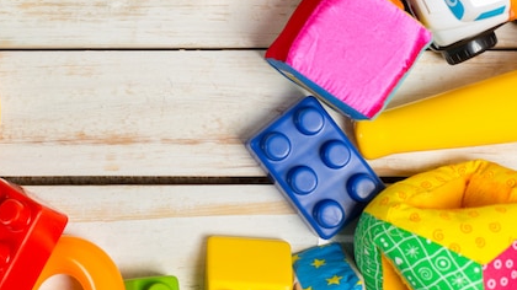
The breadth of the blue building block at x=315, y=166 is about 4.8 centimetres.
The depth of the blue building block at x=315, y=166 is 66.8 centimetres.
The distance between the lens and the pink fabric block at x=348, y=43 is 63.5 centimetres.
